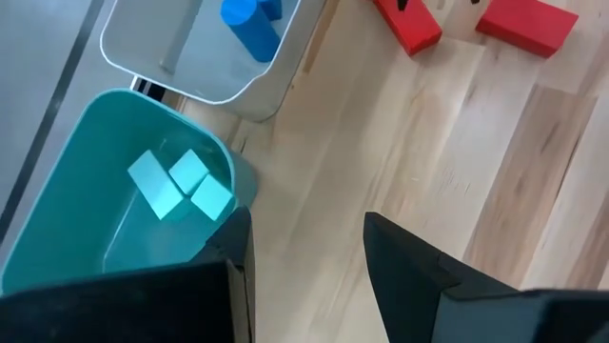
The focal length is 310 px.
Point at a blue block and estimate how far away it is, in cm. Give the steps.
Pixel: (212, 198)
Opposite edges: (202, 211), (223, 187)
Apparent span = √((223 − 202)² + (211 − 187)²) = 32 px
Real span ≈ 2.8 cm
Distance from the camera = focal length × real span ÷ apparent span = 310 × 2.8 ÷ 32 = 27.1 cm
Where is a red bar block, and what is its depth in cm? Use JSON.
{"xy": [413, 24], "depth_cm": 25.2}
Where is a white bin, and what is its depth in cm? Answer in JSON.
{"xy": [216, 74], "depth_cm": 30.1}
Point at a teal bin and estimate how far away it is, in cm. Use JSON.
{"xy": [93, 232], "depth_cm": 29.1}
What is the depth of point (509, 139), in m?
0.237
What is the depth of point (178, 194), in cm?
26.4
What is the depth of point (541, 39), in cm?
22.7
